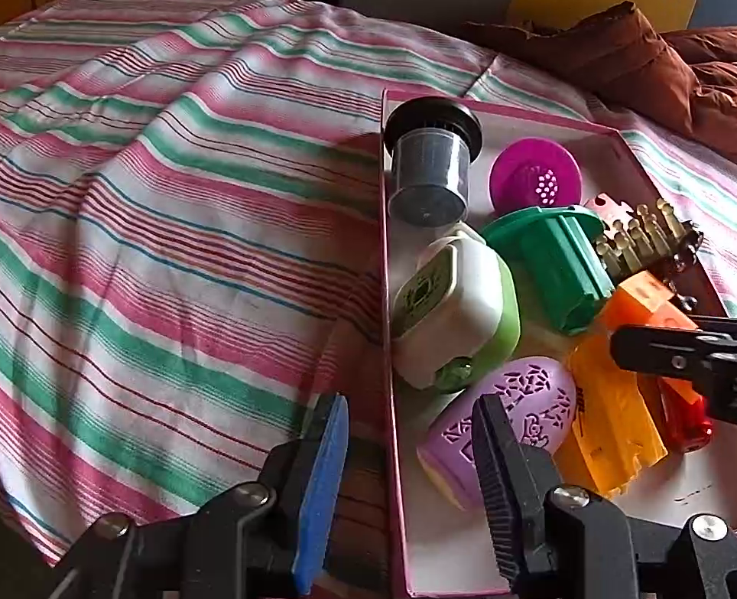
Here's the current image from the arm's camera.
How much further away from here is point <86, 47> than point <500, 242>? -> 176 mm
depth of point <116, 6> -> 489 mm
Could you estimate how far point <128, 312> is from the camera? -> 208 mm
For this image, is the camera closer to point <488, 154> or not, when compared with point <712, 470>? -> no
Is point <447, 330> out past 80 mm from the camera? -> yes
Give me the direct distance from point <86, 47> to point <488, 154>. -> 458 mm
